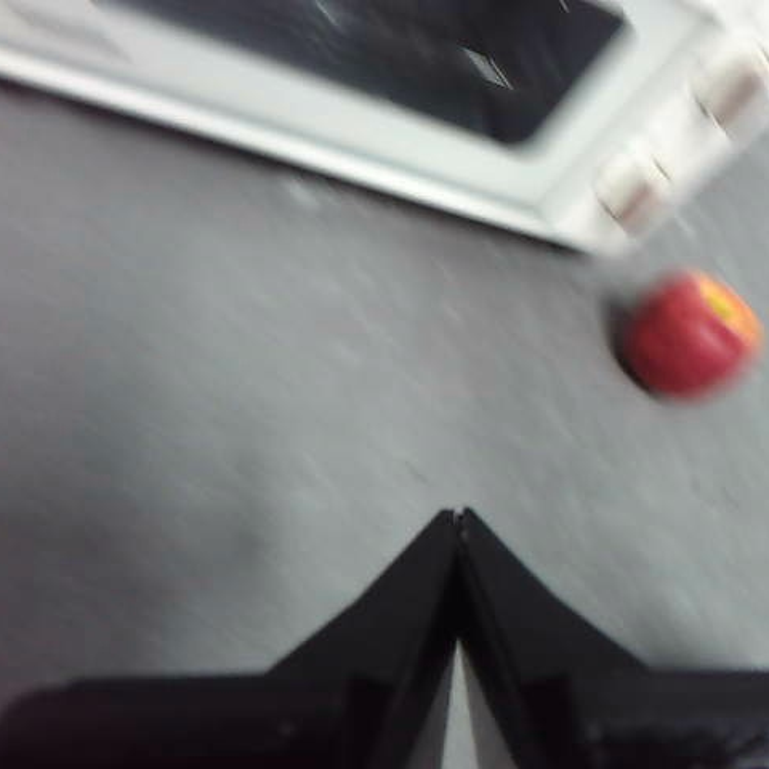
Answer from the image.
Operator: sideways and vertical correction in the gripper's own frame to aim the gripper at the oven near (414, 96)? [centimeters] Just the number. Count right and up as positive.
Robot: [-2.1, 7.8]
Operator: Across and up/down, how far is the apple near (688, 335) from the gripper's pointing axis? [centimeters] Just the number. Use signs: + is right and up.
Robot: [13.2, -4.8]
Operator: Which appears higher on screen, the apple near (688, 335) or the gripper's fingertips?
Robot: the apple near (688, 335)
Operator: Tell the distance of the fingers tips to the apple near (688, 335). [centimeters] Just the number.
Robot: 32.7
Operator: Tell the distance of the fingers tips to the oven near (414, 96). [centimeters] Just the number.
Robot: 28.5
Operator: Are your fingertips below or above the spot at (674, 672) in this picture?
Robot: above
